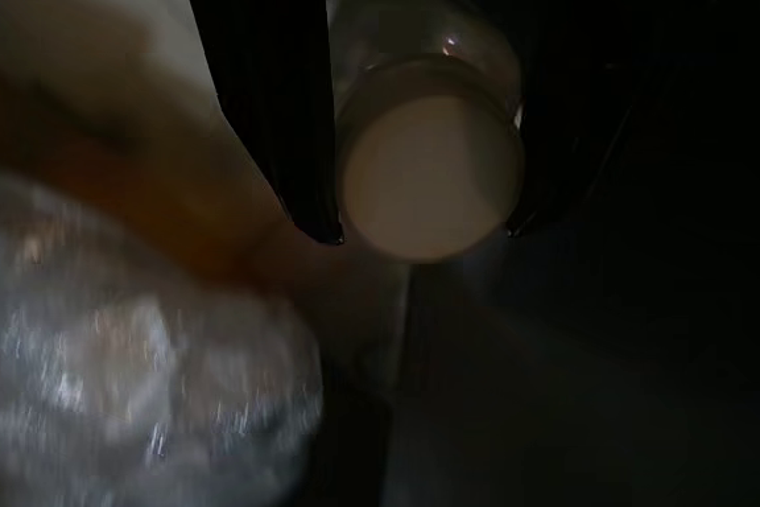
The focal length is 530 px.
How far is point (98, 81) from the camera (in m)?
0.875
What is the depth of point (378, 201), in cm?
8.9
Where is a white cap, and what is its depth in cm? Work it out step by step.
Location: (429, 180)
Endpoints: (349, 226), (511, 129)
Apparent size = sqrt((511 - 349)^2 + (226 - 129)^2) = 189 px
Actual size ≈ 3.1 cm
Depth = focal length * actual size / apparent size = 530 * 3.1 / 189 = 8.7 cm
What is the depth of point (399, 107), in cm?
8.4
